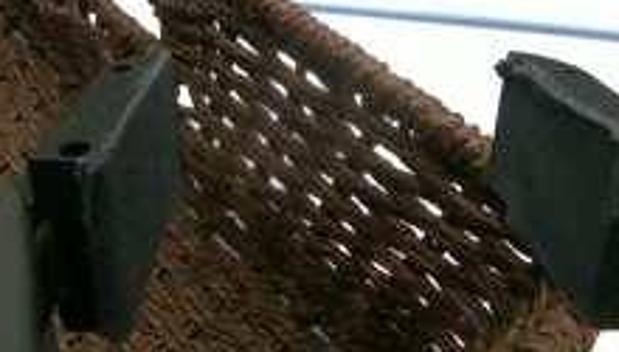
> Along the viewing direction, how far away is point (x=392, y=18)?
34.2 cm.
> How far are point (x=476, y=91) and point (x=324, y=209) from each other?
16.5 cm.
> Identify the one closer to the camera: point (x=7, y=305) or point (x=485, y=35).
Point (x=7, y=305).
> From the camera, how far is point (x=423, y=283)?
16.8 cm.
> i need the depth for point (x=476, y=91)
31.7 cm.
